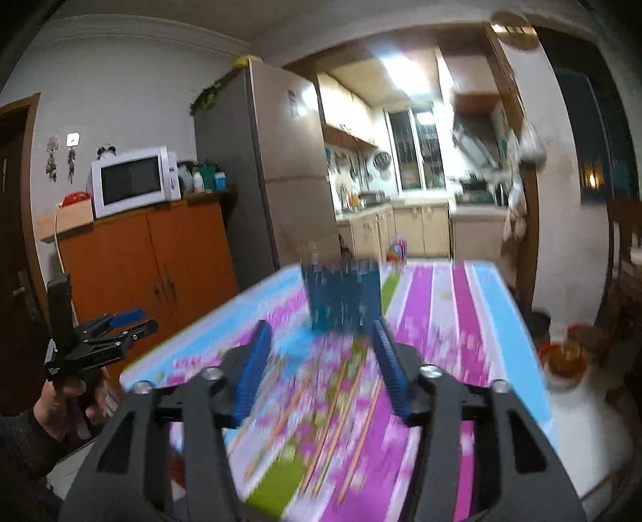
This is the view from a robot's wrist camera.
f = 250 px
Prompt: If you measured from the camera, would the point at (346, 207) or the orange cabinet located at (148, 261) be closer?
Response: the orange cabinet located at (148, 261)

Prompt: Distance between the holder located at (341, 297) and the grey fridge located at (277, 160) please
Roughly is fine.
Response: 92 centimeters

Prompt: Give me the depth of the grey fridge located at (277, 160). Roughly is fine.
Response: 111 centimeters

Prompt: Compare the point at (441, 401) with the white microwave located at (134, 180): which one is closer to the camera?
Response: the point at (441, 401)

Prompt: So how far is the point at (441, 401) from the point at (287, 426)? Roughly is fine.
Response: 28 centimeters

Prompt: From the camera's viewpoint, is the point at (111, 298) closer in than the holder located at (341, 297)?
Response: no

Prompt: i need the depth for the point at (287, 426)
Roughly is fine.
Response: 27 centimeters

